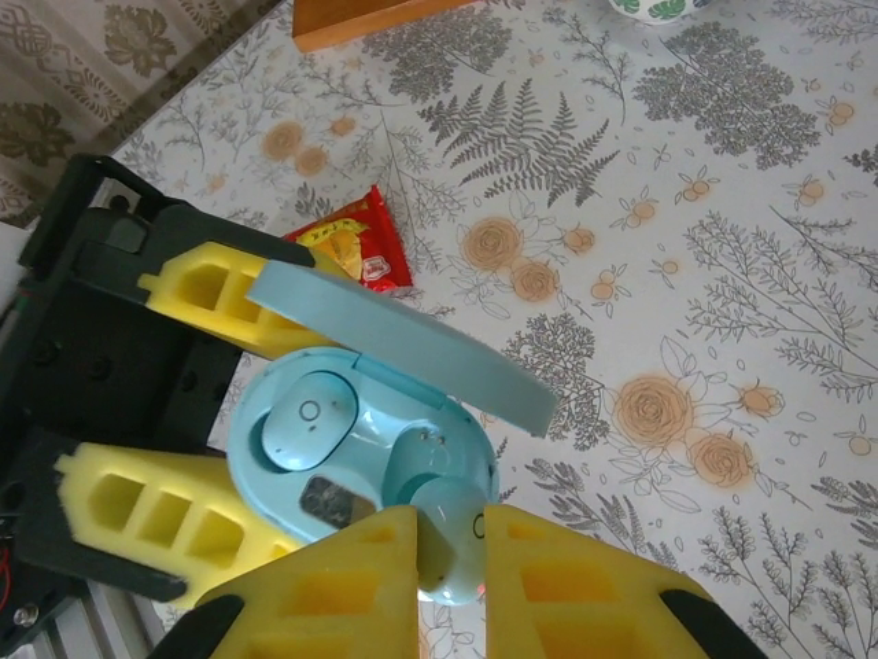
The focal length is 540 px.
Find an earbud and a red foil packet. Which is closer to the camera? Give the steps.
Earbud: at (309, 422), depth: about 10.7 cm
Red foil packet: at (361, 239), depth: about 37.1 cm
Comparison: 10.7 < 37.1
Closer to the camera: earbud
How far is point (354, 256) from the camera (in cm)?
36.9
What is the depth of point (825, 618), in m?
0.246
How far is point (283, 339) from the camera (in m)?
0.122
